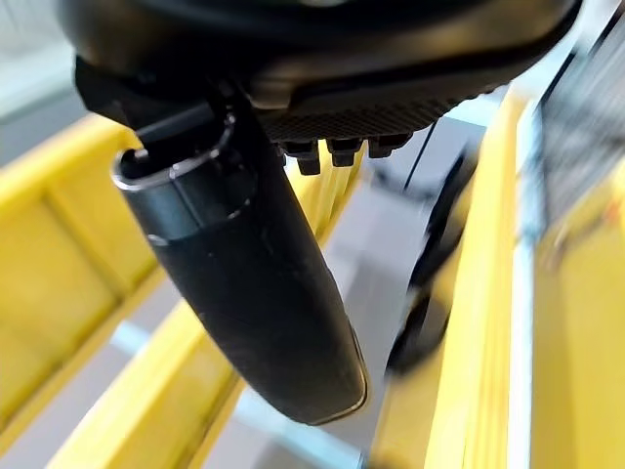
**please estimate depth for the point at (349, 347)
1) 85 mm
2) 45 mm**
1

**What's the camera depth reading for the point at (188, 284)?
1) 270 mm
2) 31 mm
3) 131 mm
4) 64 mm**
4

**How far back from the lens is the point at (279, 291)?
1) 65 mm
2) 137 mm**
1

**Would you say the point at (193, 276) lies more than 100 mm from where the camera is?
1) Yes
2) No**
2

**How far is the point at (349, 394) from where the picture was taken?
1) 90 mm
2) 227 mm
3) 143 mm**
1

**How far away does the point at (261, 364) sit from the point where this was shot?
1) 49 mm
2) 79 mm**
2

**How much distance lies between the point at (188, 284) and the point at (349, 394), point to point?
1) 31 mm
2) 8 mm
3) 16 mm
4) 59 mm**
4

